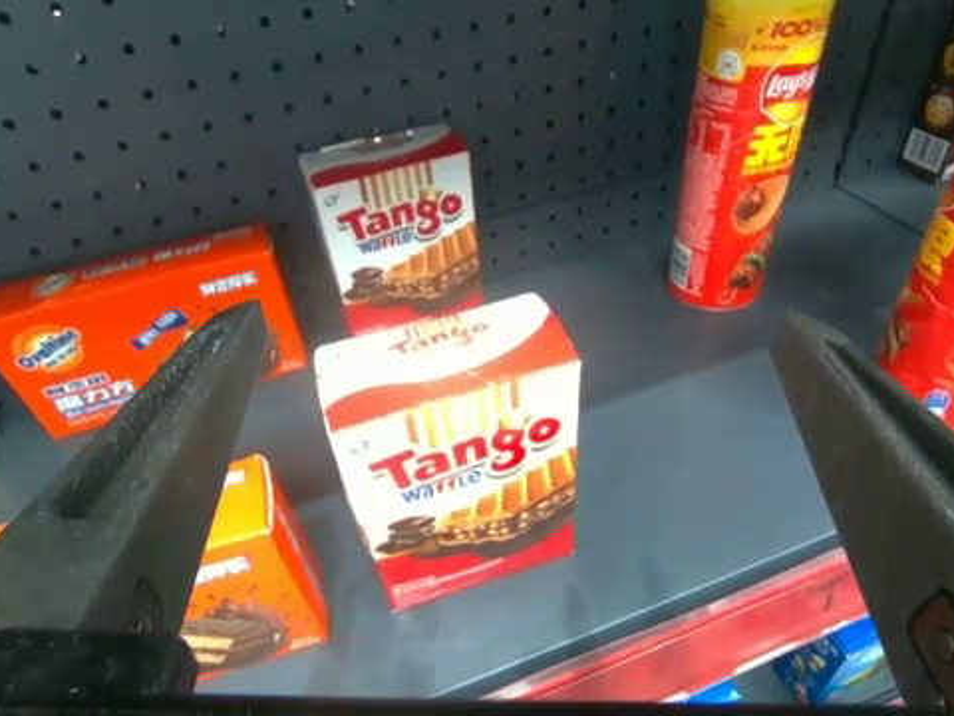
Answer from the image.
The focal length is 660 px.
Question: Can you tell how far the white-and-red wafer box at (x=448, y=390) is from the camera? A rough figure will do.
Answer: Roughly 240 mm.

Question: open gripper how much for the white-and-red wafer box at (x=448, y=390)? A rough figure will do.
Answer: 98 mm

